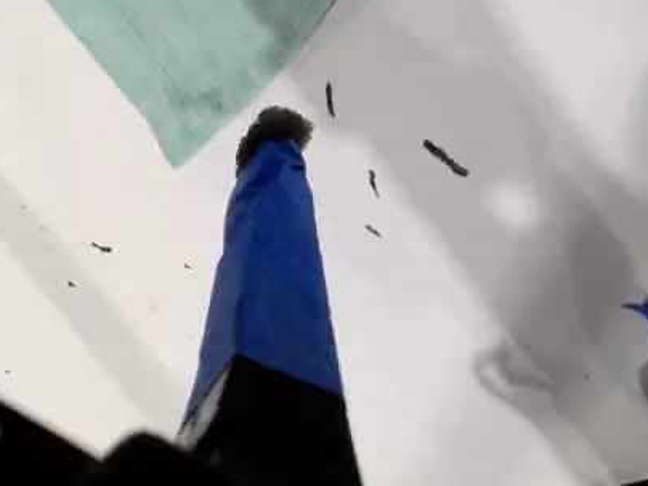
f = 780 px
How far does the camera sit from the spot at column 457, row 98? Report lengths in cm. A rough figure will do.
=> About 23 cm
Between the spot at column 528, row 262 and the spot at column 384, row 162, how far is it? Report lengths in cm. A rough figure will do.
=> About 5 cm
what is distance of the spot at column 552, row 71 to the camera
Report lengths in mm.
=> About 211 mm
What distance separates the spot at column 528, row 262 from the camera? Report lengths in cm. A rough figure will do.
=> About 24 cm
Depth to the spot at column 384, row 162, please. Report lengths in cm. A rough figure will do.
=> About 25 cm
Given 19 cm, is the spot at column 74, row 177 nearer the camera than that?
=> No
